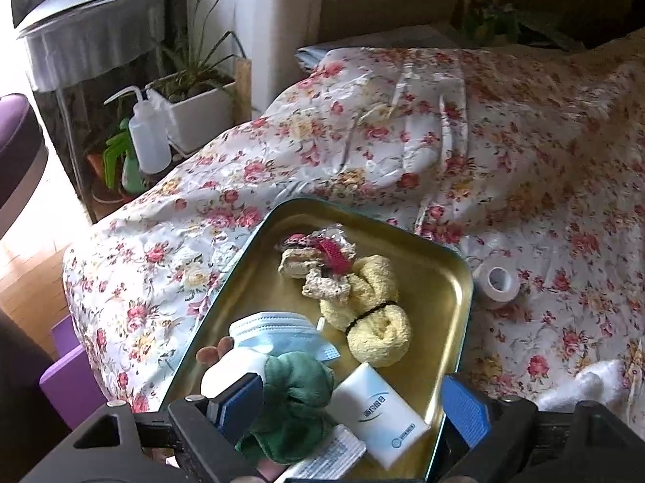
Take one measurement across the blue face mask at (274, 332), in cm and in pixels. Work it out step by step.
Actual size: about 7.4 cm
Edges: (230, 327), (325, 339)
Size in the image = sqrt((325 - 230)^2 + (339 - 327)^2) = 96 px
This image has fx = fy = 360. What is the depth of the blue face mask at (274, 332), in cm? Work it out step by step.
Distance from the camera = focal length * actual size / size in the image = 360 * 7.4 / 96 = 27.8 cm
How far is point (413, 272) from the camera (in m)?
0.351
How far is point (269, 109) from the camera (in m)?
0.395
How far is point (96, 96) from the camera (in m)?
0.652
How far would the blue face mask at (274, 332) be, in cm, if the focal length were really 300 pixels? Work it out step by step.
Distance from the camera = focal length * actual size / size in the image = 300 * 7.4 / 96 = 23.1 cm
